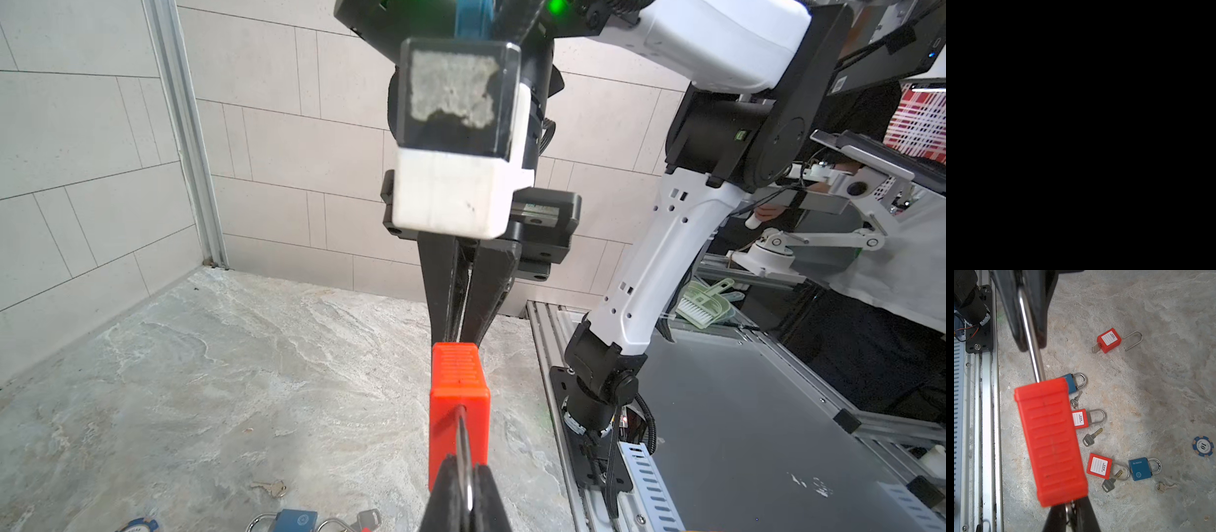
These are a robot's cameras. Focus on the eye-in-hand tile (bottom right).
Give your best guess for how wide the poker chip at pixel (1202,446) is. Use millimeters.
43
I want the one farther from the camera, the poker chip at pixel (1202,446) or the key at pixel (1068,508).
poker chip
